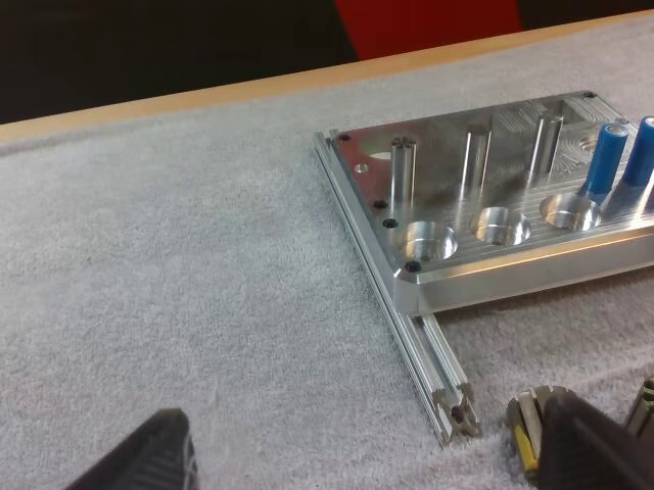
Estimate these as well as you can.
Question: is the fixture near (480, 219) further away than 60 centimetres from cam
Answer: no

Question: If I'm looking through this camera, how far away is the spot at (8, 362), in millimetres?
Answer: 402 millimetres

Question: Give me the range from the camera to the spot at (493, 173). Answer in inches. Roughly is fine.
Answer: 18 inches

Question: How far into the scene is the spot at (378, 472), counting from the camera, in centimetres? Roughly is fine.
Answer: 34 centimetres

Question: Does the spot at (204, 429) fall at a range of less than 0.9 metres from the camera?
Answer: yes

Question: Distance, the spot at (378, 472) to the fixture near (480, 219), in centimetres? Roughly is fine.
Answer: 17 centimetres

